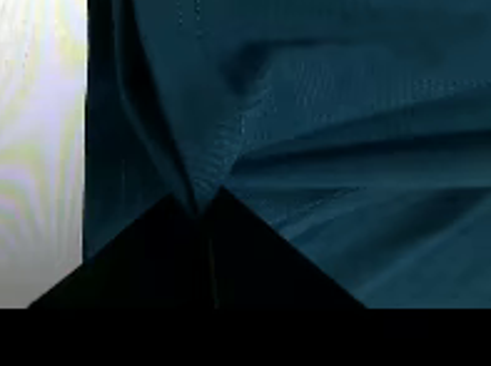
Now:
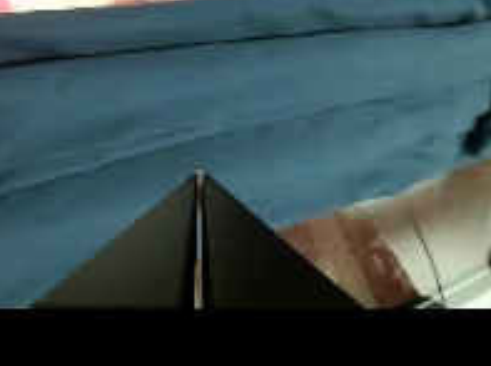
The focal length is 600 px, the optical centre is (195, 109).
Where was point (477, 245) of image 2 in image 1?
out of view
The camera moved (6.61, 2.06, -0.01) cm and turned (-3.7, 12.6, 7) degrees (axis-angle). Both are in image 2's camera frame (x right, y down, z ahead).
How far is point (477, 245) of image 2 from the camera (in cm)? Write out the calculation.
In image 1: out of view, so can't triangulate
Estimated depth ≈ 57.4 cm
